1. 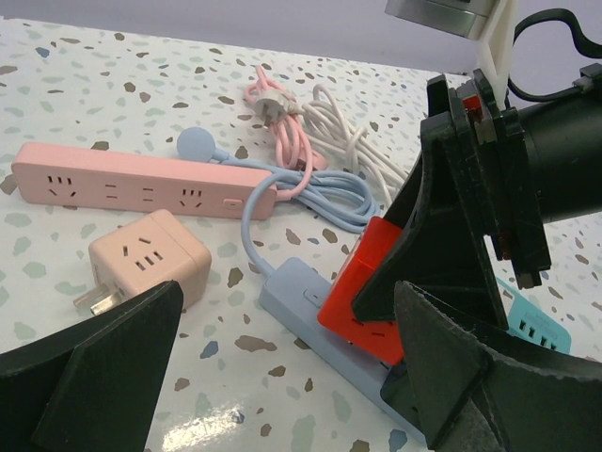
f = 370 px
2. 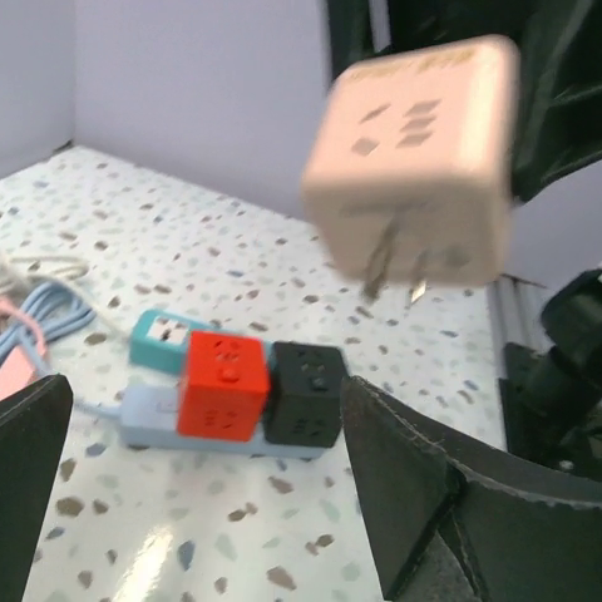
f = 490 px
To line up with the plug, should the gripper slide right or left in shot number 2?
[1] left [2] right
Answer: 2
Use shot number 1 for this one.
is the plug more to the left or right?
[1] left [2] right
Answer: 1
